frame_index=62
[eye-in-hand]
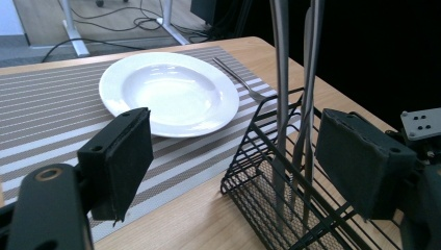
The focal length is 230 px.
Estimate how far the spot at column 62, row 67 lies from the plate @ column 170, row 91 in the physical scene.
Around 185 mm
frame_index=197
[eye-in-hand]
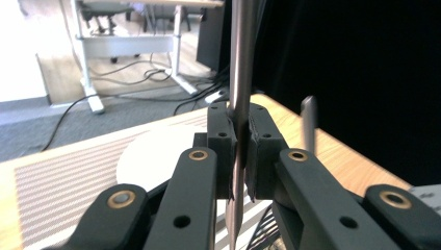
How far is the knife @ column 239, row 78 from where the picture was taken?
Around 86 mm
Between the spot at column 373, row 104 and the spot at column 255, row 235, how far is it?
Around 1084 mm
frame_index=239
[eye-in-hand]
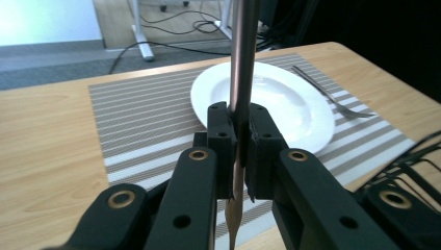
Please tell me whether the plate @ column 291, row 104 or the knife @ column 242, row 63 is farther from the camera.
The plate
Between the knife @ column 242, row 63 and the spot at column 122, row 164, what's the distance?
Around 231 mm
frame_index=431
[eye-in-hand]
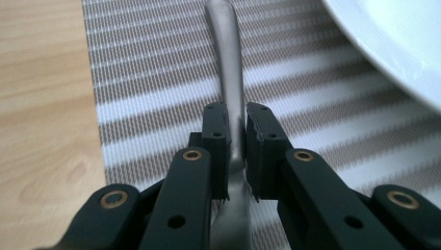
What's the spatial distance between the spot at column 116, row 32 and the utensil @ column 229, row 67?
Around 75 mm
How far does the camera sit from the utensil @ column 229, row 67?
Around 116 mm
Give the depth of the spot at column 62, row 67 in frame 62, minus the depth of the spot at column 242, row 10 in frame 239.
304 mm
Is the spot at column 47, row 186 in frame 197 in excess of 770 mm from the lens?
Nope
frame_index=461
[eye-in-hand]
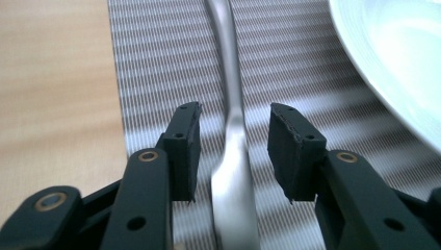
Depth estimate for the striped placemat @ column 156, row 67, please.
Around 140 mm
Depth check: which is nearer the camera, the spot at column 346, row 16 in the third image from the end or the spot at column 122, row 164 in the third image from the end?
The spot at column 122, row 164 in the third image from the end
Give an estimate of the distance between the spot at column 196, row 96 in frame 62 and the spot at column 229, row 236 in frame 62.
Around 232 mm
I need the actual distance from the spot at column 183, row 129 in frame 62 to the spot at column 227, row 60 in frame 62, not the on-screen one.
Around 279 mm
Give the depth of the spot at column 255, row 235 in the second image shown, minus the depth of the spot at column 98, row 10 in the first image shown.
-1779 mm
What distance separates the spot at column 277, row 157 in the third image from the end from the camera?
Around 76 mm
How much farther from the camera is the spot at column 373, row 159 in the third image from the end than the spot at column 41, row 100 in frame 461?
205 mm
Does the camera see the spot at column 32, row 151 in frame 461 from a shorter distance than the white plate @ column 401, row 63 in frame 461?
Yep
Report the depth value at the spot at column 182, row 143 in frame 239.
Around 301 mm
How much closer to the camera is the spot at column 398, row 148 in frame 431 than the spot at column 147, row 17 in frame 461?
38 mm
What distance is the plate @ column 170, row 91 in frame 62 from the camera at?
Around 386 mm
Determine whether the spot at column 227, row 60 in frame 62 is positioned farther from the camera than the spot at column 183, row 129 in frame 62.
Yep
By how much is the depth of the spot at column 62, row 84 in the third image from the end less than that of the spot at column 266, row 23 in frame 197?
1040 mm
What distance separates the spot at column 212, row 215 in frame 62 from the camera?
Around 257 mm
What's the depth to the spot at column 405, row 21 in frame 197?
Around 879 mm
